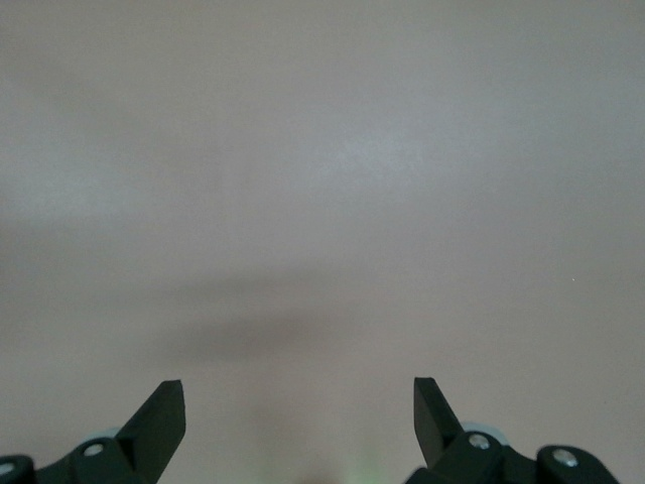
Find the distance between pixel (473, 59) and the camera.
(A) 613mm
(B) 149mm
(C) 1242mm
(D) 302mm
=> (A)
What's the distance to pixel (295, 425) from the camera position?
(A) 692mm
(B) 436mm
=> (A)
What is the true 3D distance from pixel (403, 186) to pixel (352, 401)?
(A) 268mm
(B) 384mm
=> (B)
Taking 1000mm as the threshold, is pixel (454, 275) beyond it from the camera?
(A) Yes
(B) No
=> (B)
